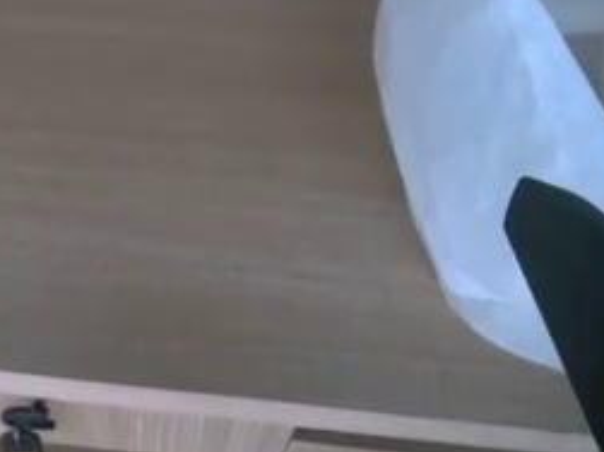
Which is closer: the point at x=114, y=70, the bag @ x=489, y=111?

the bag @ x=489, y=111

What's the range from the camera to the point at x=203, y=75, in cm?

approx. 51.4 centimeters

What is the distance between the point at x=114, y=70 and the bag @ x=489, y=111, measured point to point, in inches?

approx. 9.6 inches

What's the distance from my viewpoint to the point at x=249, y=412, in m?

approx. 0.401 meters

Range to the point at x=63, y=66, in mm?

approx. 499 millimeters

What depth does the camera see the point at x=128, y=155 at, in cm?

approx. 46.6 centimeters

